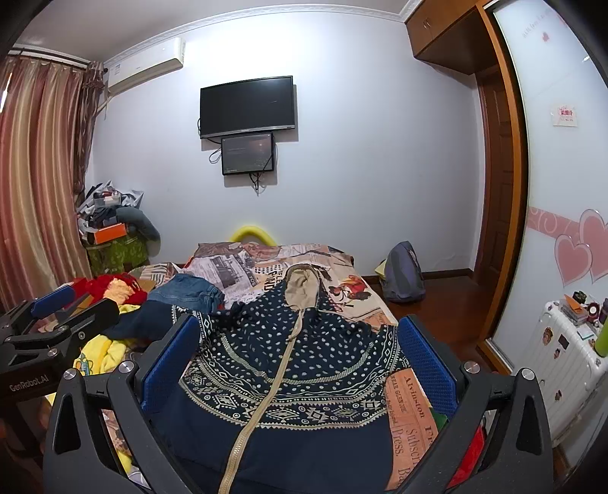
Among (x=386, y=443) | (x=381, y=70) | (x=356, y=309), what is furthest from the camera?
(x=381, y=70)

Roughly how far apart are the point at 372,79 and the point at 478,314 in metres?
1.988

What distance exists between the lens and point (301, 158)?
5.378 feet

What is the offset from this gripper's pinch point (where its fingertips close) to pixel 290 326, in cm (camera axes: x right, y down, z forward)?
(-1.7, 15.9, 46.3)

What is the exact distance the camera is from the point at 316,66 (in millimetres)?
1392

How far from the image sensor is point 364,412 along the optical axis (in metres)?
0.315

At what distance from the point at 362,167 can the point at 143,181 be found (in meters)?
1.840

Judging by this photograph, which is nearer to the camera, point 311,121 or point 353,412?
point 353,412

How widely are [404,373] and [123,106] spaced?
2.684 meters

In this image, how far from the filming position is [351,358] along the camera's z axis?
1.628ft

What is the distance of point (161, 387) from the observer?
7.2 centimetres

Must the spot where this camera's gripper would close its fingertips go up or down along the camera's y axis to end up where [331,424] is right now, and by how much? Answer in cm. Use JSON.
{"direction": "down", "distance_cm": 21.6}

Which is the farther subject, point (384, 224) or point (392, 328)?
point (384, 224)

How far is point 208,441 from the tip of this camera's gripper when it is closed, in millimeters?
269

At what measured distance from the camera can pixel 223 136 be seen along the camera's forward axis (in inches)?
60.64

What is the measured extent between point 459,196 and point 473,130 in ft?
2.244

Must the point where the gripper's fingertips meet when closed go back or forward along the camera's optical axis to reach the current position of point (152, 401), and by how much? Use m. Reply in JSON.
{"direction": "back", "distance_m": 0.066}

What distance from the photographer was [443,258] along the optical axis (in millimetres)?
1883

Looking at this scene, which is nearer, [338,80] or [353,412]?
[353,412]

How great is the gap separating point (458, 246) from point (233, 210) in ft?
6.708

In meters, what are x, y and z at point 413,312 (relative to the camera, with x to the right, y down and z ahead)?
(0.830, 0.428, 1.486)

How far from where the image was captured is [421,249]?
1.858 m

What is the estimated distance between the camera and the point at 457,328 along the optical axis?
1227mm

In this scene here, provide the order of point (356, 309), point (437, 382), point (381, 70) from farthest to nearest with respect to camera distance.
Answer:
1. point (381, 70)
2. point (356, 309)
3. point (437, 382)

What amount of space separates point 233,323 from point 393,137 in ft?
5.691

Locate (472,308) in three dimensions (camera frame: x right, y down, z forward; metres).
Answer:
(1.363, 0.437, 1.410)

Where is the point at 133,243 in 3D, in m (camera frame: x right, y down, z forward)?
(-1.360, -0.076, 1.615)
